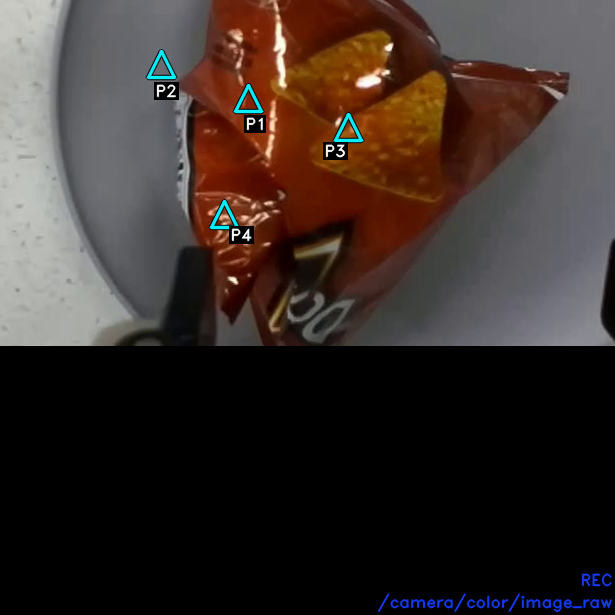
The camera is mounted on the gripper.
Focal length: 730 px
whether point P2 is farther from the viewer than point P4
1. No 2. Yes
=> 2.
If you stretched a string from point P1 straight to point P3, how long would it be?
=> 3.1 centimetres
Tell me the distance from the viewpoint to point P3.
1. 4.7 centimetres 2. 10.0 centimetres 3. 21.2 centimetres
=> 3.
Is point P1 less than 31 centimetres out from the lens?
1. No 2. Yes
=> 2.
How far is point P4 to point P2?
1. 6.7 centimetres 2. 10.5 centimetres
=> 1.
